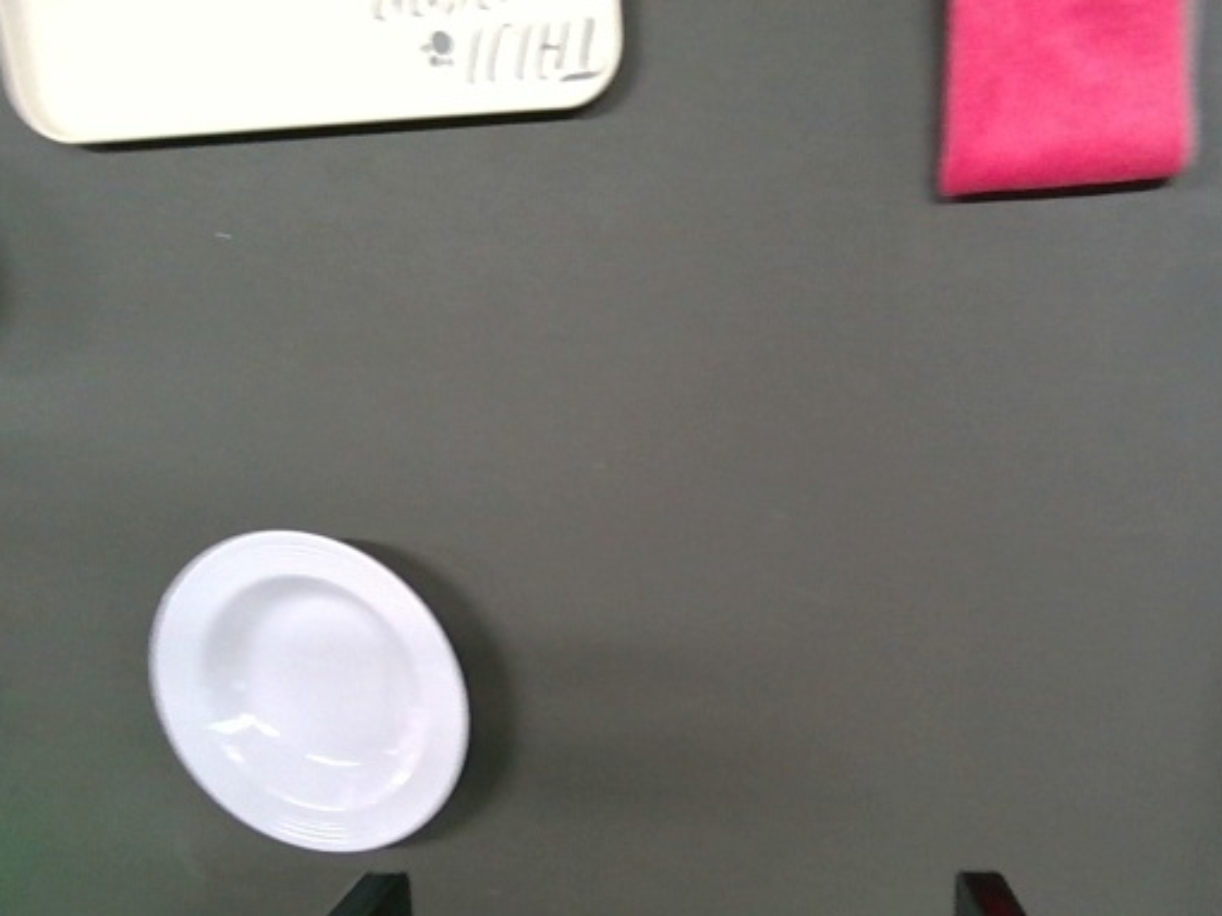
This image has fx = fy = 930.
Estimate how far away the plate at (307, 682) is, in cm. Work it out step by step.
Real size ≈ 22.5 cm
Edges: (185, 567), (432, 814)
Size in pixels = √((432 - 185)² + (814 - 567)²) = 349 px
Distance = focal length × real size / size in pixels = 930 × 22.5 / 349 = 60.0 cm
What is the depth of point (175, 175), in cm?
56.1
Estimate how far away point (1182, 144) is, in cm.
45.4
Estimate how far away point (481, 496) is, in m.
0.579
